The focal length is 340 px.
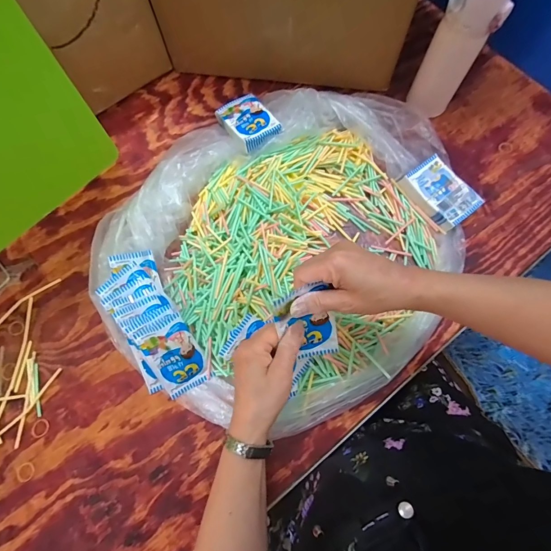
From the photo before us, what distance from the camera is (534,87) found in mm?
620

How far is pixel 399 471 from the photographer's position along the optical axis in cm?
34.5

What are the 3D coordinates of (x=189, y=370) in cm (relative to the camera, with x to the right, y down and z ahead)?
(-11.5, 12.7, 45.2)

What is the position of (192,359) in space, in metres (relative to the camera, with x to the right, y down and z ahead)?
(-0.109, 0.111, 0.448)

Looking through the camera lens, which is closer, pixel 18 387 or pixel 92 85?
pixel 18 387

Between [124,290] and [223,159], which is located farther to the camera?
[223,159]

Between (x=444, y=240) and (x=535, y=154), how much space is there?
0.782 ft

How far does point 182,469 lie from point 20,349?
28.7 centimetres

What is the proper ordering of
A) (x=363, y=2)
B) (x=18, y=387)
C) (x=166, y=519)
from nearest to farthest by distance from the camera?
(x=166, y=519) < (x=18, y=387) < (x=363, y=2)

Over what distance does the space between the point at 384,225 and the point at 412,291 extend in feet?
0.784

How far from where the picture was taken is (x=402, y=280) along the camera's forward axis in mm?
313

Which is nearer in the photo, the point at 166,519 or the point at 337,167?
the point at 166,519

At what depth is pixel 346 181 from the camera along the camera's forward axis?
0.540 m

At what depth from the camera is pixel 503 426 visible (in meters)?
0.665

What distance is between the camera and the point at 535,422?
2.195ft

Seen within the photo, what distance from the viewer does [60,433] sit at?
1.479 feet

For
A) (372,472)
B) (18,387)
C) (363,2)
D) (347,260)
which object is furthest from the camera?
(363,2)

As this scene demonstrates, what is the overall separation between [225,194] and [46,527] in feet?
1.640

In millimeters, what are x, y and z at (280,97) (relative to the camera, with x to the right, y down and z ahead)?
(9, -294, 567)

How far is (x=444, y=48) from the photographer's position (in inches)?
19.51

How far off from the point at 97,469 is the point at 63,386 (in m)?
0.119

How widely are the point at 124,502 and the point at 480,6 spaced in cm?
76.9

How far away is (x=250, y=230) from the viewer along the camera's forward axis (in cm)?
50.2
